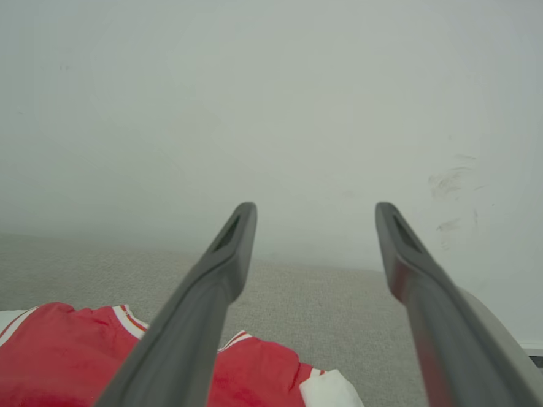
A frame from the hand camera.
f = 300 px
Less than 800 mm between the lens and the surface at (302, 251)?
yep
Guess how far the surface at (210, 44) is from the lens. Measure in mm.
522 mm
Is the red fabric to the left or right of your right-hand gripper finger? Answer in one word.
Left
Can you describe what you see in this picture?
Two grey gripper fingers reach toward a grey surface where a red and white piece of fabric lies, with a plain pale wall behind.
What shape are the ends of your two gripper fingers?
narrow with rounded tips
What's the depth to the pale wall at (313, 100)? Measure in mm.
530 mm
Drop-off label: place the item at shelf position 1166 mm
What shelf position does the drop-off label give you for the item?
1166 mm
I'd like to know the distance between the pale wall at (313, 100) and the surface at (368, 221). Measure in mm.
263 mm
